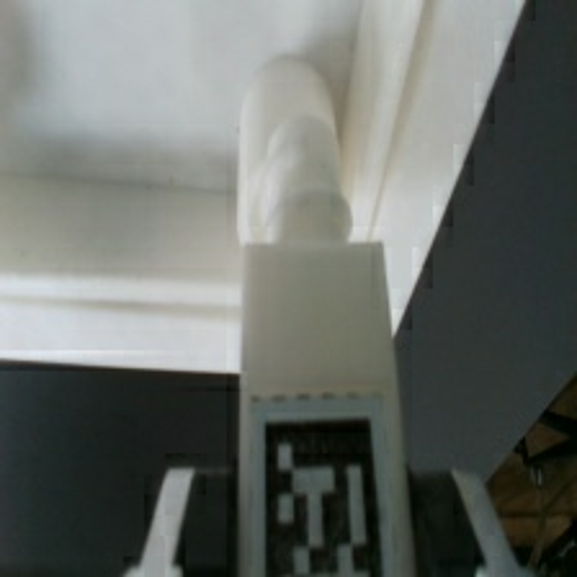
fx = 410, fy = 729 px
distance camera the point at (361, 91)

12.4 centimetres.

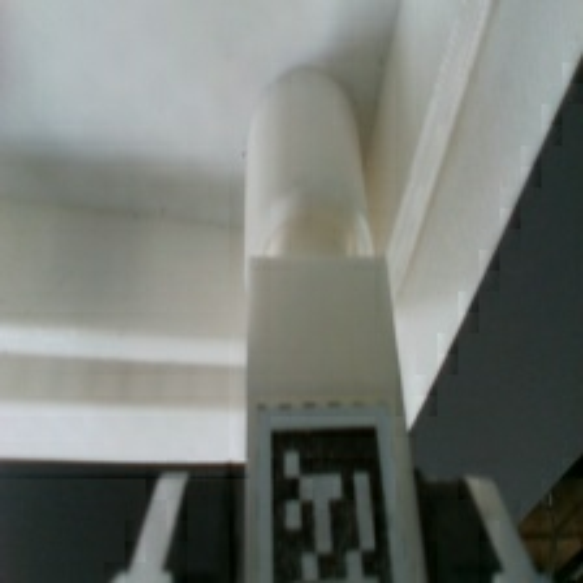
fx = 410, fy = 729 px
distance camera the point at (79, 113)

11.3 centimetres.

